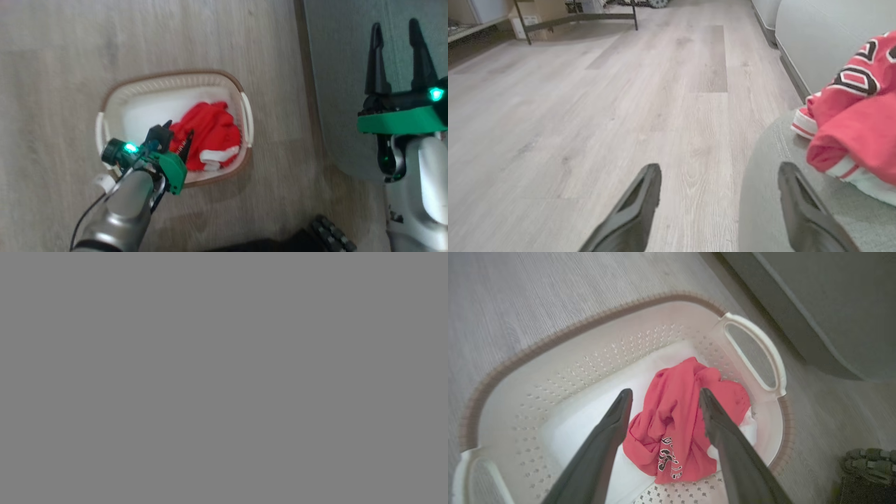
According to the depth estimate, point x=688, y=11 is 280.7 cm from the camera.
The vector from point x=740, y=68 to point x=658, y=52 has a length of 56.5 cm.
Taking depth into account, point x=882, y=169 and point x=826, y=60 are 67.0 cm apart.
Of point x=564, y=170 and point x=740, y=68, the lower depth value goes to point x=564, y=170.
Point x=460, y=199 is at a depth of 85.5 cm.
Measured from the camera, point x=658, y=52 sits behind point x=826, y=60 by 105.2 cm.
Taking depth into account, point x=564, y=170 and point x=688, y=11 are 230.0 cm apart.
